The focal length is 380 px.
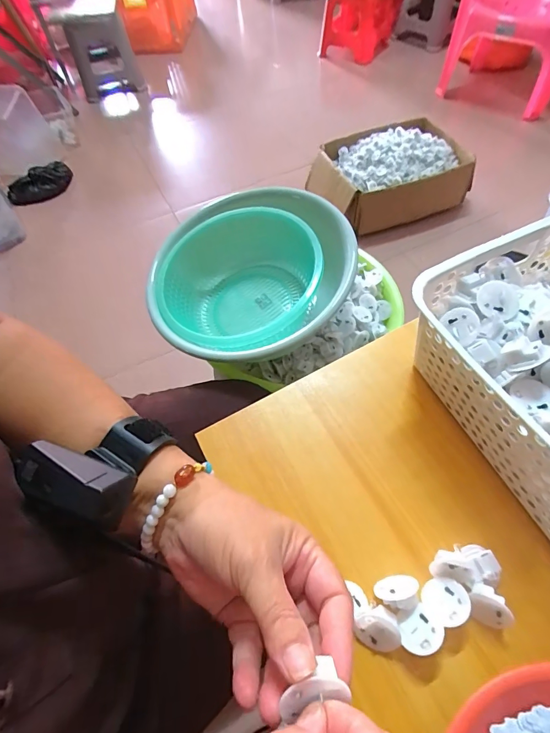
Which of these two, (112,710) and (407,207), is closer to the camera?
(112,710)

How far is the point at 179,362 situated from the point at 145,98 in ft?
4.534

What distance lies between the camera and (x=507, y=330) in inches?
11.41

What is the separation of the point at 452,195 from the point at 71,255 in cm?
142.3

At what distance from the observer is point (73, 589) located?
21.5 cm

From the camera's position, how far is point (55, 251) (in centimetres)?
143.1

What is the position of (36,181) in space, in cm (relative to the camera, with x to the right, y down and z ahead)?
(-83.5, -64.9, 133.0)

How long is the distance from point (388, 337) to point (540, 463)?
19.6cm

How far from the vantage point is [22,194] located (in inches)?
52.03

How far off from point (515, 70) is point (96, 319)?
2388 millimetres

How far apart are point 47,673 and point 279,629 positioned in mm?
121

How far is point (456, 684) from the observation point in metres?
0.270

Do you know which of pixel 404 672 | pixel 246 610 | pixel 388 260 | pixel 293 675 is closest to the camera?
pixel 293 675

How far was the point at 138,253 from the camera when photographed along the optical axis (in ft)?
4.993

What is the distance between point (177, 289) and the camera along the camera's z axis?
0.568 m

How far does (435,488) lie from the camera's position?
1.117 feet

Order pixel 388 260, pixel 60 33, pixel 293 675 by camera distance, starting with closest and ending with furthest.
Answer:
pixel 293 675 < pixel 388 260 < pixel 60 33

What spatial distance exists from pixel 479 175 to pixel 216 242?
134.4cm

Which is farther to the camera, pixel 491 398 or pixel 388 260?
pixel 388 260

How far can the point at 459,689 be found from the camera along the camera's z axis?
269mm

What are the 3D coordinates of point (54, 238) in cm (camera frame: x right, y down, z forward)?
(-82.0, -47.5, 141.4)

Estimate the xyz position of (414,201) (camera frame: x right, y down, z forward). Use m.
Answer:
(0.483, -0.573, 1.317)

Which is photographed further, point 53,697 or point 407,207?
point 407,207
